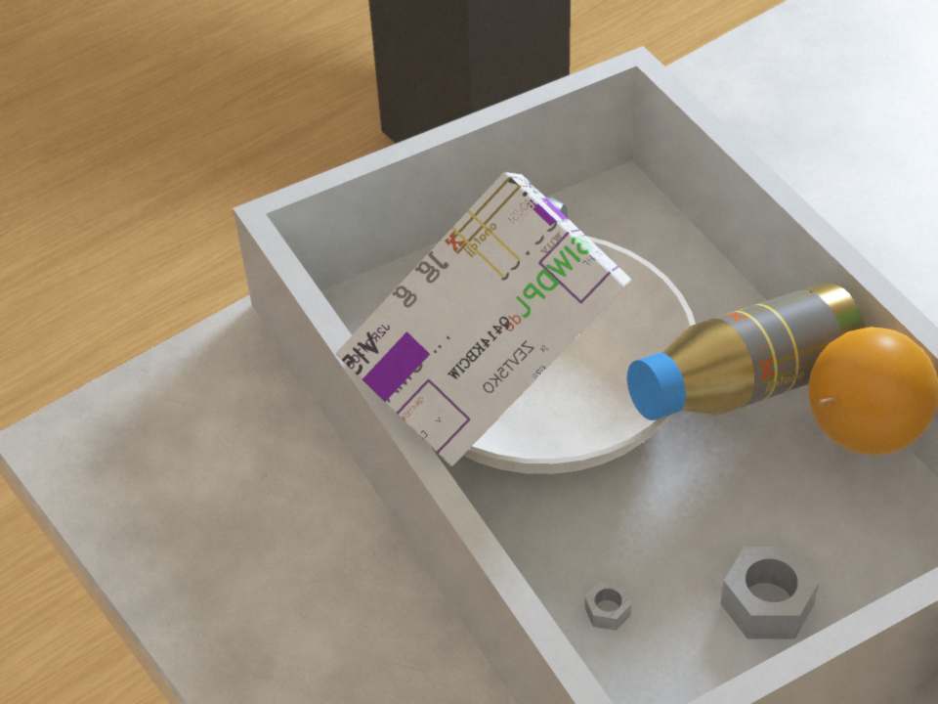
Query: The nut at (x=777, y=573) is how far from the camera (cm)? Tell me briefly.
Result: Somewhere near 78.5 centimeters.
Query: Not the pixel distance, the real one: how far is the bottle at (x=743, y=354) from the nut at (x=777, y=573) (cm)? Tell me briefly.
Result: I'd say 10.5 centimeters.
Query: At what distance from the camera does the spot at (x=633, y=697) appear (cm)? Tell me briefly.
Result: Around 75.4 centimeters.
